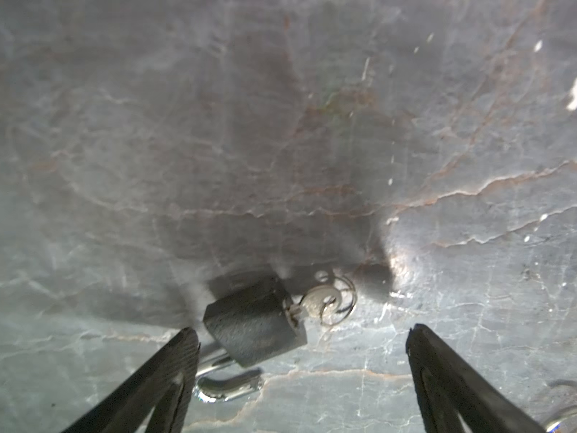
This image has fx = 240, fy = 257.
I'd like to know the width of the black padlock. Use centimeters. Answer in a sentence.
Width-wise, the black padlock comes in at 3.2 centimetres.

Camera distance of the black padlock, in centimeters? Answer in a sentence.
The estimated depth of the black padlock from the camera is 8.9 centimetres.

